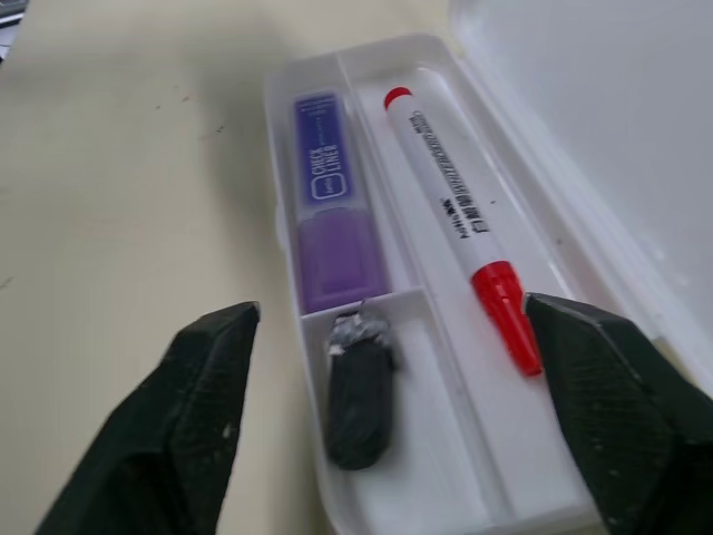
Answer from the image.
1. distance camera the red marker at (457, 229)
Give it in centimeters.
15.1
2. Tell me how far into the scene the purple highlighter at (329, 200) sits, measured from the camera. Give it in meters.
0.155
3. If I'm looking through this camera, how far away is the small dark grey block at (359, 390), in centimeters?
11.5
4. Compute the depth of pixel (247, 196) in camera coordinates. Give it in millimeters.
188
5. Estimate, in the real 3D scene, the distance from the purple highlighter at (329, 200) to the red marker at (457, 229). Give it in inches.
1.8
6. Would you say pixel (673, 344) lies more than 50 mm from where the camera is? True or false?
true
